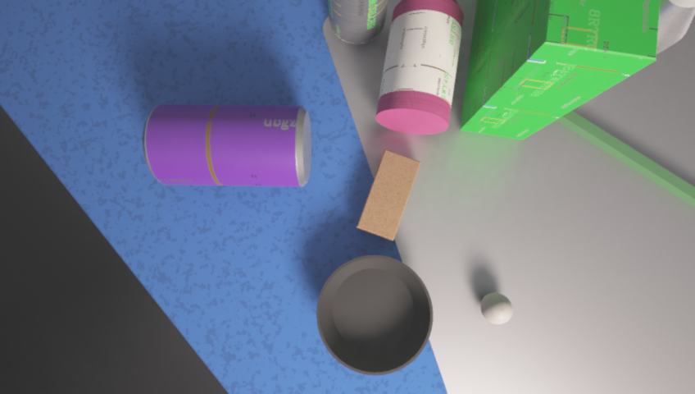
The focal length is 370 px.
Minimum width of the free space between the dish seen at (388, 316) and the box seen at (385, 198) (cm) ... 1.7
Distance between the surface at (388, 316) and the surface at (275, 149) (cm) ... 16.7
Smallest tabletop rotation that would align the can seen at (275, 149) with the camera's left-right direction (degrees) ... 1
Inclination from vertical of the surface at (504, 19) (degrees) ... 0
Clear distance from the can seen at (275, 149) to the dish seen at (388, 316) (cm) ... 7.2
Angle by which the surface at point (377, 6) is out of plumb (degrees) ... 0
